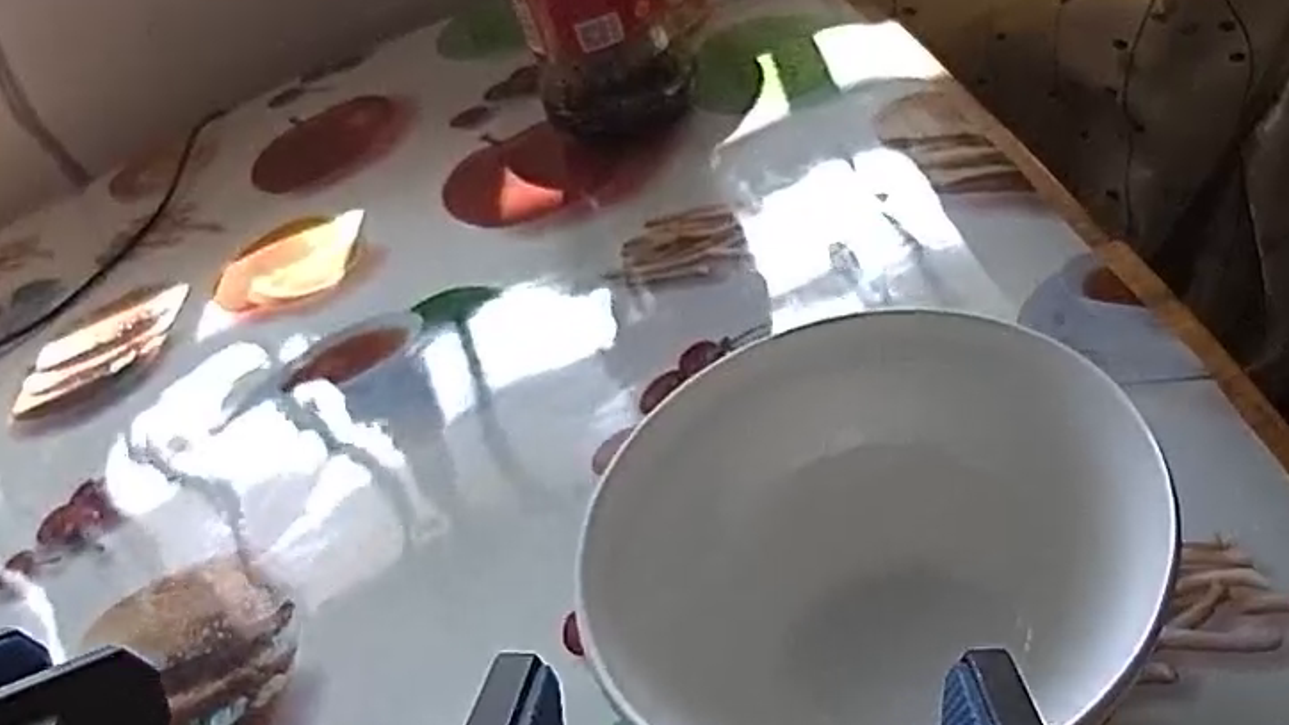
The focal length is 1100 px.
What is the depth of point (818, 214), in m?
0.367
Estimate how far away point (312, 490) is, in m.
0.332
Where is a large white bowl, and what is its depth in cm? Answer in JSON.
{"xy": [867, 501], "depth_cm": 23.0}
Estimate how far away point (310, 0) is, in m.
0.600
